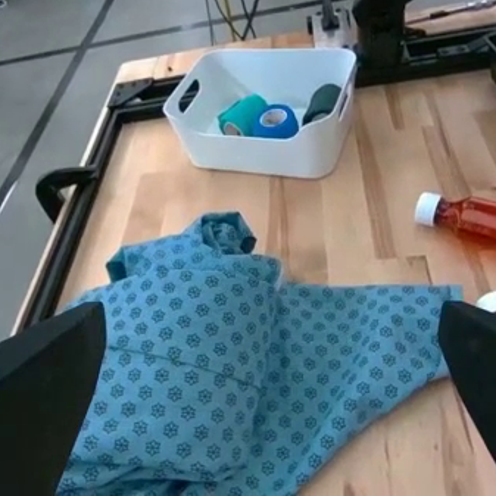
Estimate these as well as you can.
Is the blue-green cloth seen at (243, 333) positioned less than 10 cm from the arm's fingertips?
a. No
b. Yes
a.
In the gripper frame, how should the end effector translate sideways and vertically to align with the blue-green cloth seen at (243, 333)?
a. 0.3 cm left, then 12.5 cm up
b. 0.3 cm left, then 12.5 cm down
b.
